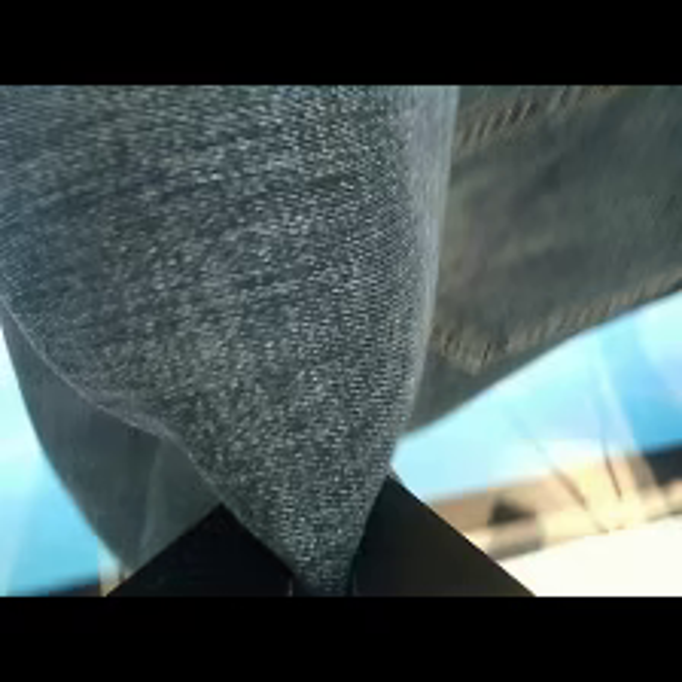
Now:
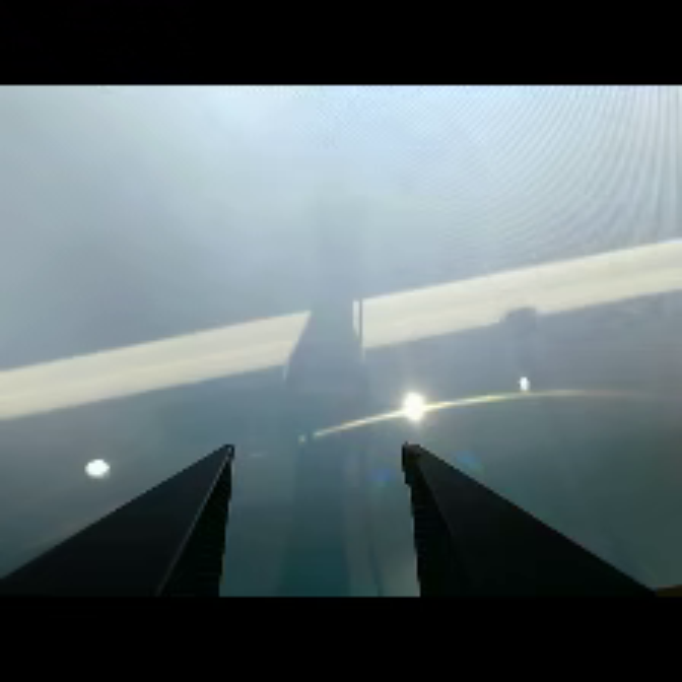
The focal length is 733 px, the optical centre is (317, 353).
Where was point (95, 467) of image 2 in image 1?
out of view
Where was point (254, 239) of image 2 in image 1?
out of view
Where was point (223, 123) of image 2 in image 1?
out of view
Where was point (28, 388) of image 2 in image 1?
out of view
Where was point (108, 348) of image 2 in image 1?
out of view
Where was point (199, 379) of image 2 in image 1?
out of view
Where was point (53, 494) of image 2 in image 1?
out of view
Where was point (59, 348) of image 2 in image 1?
out of view
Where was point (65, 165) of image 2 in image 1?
out of view
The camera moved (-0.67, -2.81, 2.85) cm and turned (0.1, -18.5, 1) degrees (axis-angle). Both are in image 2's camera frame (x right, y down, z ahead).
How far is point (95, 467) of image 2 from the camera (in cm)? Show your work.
Match in image 1: out of view, so can't triangulate
Estimated depth ~ 34.5 cm
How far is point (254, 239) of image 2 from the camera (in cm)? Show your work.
Match in image 1: out of view, so can't triangulate
Estimated depth ~ 28.7 cm
